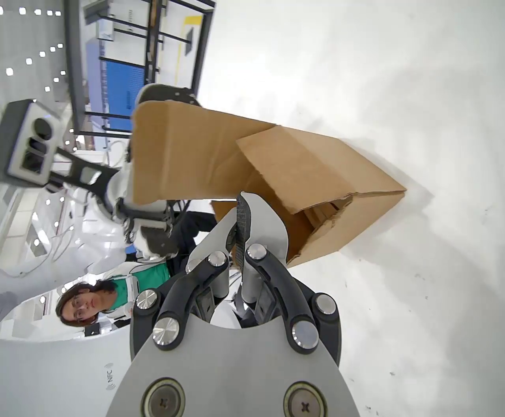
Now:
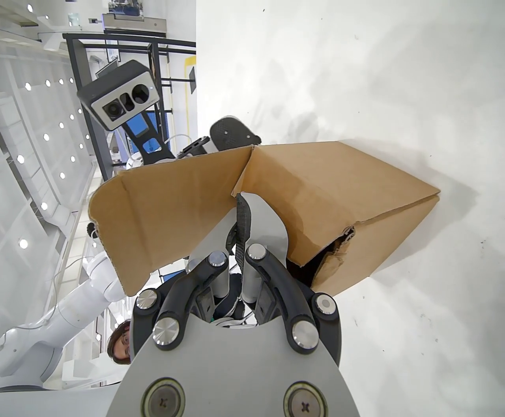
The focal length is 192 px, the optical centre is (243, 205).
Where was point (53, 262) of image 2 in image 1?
[0, 213]
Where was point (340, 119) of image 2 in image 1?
[376, 92]
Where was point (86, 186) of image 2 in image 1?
hidden
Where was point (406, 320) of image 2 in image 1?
[400, 282]
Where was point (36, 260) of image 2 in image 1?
out of view
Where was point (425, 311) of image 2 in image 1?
[421, 274]
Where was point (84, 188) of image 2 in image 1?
hidden
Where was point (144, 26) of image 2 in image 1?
out of view
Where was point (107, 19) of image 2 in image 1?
out of view
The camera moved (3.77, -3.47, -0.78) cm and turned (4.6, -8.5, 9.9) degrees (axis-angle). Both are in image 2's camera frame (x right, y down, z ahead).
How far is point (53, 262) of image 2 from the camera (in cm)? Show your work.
In image 1: (0, 213)
Lens distortion: too large to triangulate
Depth by eye ≈ 393.1 cm
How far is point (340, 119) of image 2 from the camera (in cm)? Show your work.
In image 1: (376, 92)
Lens distortion: too large to triangulate
Depth by eye ≈ 14.9 cm
